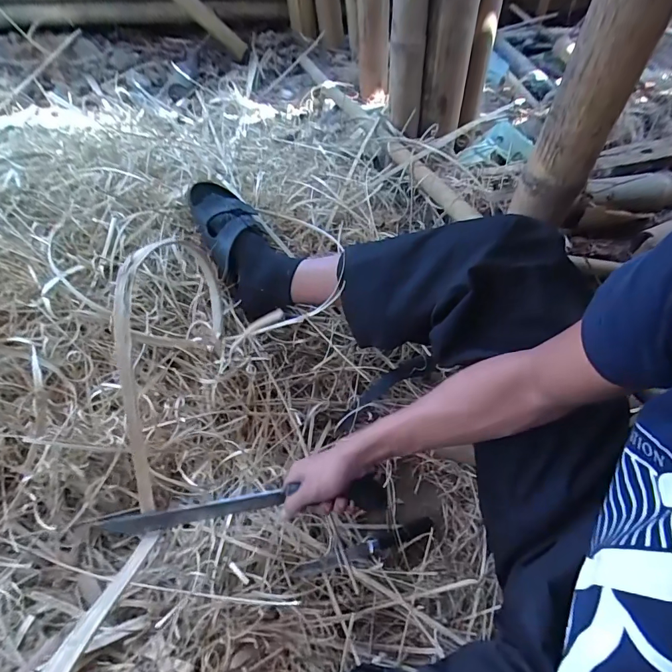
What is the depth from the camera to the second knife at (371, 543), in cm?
59.8
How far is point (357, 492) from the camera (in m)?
0.536
